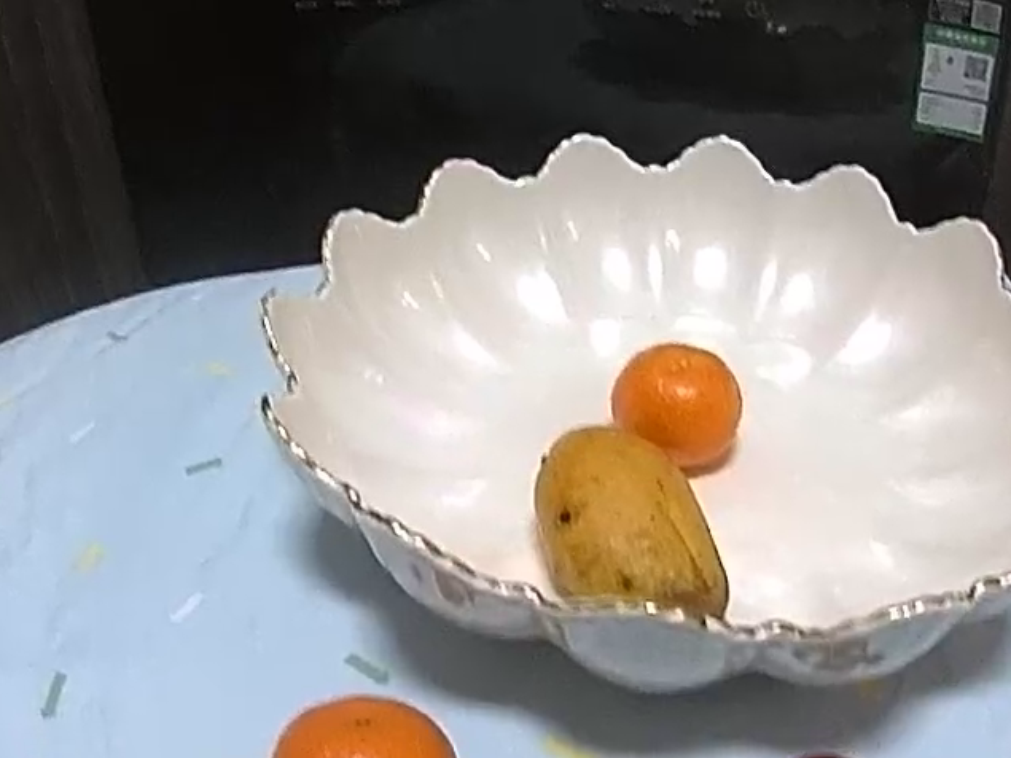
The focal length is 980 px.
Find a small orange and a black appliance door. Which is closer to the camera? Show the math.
Small orange: pixel (677, 403), depth: about 31.8 cm
Black appliance door: pixel (551, 75), depth: about 53.6 cm
Comparison: 31.8 < 53.6
Closer to the camera: small orange
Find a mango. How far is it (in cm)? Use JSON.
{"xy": [624, 515], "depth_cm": 27.3}
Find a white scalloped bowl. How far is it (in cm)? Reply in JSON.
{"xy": [935, 330], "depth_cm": 34.8}
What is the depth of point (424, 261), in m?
0.38
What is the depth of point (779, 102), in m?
0.50
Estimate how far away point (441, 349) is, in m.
0.38
